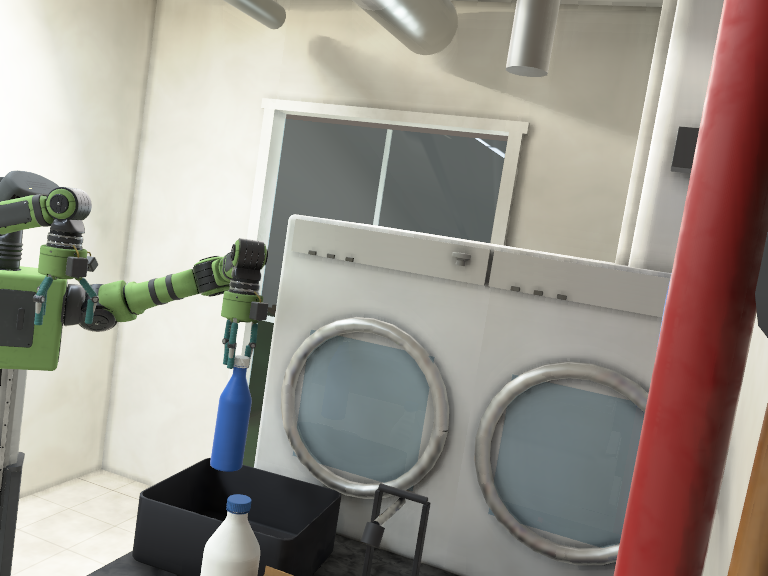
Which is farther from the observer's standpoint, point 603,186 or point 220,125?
point 220,125

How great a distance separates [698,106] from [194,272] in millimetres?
1192

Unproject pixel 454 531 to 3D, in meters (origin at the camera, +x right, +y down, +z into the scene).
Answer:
(0.161, 0.556, 1.598)

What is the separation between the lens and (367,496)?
1.653m

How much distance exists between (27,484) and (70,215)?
2807 millimetres

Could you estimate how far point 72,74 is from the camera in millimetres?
3377

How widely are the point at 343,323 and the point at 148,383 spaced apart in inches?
102.14

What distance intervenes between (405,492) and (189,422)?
8.871 ft

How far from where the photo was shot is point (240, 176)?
3.646m

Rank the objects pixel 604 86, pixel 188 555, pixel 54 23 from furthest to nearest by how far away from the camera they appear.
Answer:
1. pixel 54 23
2. pixel 604 86
3. pixel 188 555

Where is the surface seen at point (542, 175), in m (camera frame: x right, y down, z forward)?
(0.697, -0.495, 3.078)

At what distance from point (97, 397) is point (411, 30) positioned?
8.676 feet

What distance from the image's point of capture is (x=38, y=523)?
3318mm

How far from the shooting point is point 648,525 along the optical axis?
0.588 metres

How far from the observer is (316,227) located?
1694 mm

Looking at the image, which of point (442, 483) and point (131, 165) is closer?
point (442, 483)

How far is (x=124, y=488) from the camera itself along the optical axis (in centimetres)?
384.1

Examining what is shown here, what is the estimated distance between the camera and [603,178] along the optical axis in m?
2.984

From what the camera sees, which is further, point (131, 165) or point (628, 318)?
point (131, 165)

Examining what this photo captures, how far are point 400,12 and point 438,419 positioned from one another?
1.611 m

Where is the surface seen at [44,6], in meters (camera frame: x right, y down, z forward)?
(-1.538, -1.275, 3.169)

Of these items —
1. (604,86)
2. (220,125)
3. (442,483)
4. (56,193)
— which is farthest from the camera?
(220,125)

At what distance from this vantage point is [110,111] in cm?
363.9
